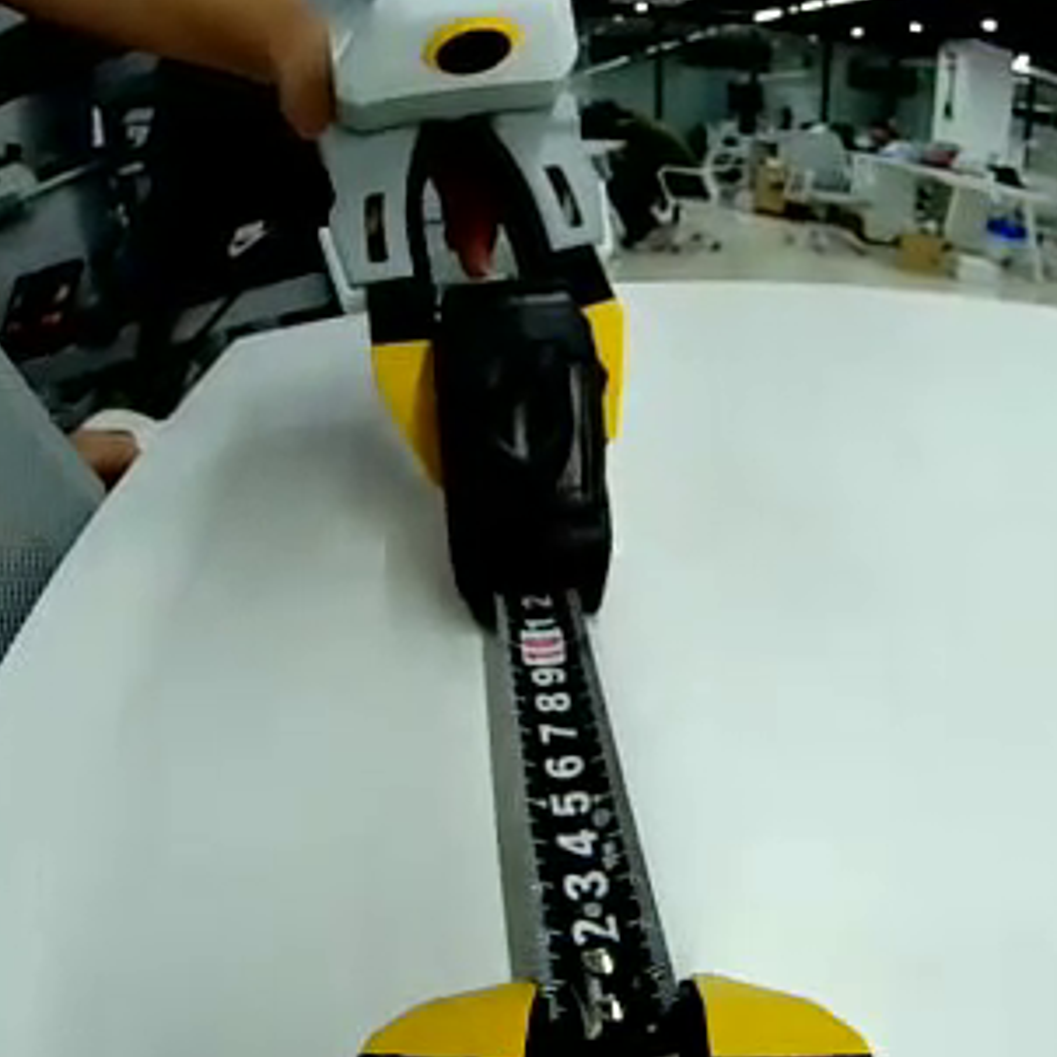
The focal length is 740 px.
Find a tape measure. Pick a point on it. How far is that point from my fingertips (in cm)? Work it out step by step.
Where the fingertips would meet: at (640, 946), depth ≈ 12.5 cm
Tape measure: at (582, 904), depth ≈ 12.9 cm
Ahead = object depth − fingertip depth = 12.9 − 12.5 = 0.4 cm
Right of the fingertips ≈ -1.1 cm
Down from the fingertips ≈ -0.7 cm
Straight-line distance = √(ahead² + right² + down²) = √(0.4² + (-1.1)² + (-0.7)²) = 1.4 cm
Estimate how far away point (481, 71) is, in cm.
19.3
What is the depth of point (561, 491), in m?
0.205
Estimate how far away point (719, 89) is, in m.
4.520
